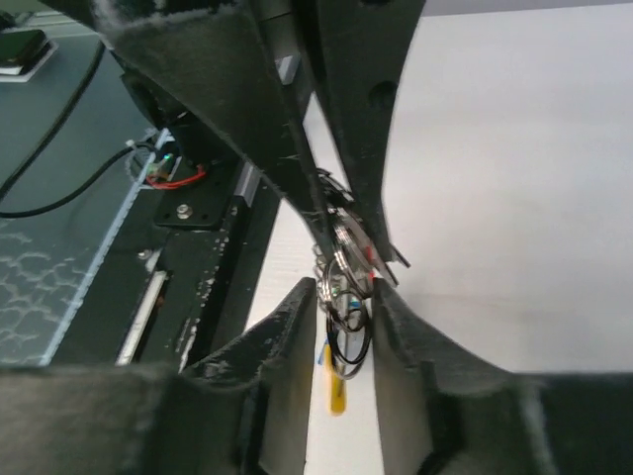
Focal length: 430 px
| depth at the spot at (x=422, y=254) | 14 inches |
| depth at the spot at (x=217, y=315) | 15 inches |
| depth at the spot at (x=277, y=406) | 3 inches |
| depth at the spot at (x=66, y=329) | 15 inches |
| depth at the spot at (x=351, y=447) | 11 inches |
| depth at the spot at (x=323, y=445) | 11 inches |
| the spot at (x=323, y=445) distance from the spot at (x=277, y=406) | 10 inches |
